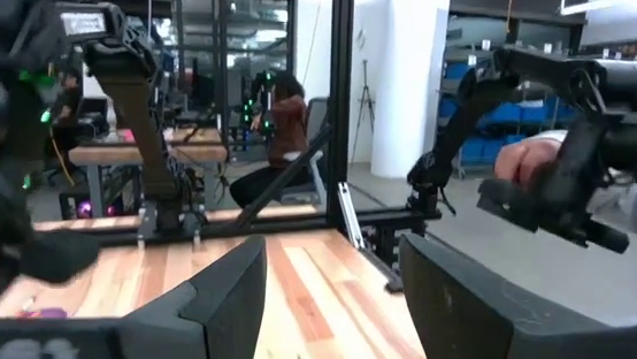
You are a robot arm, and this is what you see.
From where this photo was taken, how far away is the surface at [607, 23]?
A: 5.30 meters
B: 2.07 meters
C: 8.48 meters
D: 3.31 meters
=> A: 5.30 meters
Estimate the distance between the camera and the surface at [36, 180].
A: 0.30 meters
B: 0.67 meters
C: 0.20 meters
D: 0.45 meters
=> A: 0.30 meters
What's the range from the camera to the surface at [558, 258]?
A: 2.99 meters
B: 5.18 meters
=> A: 2.99 meters
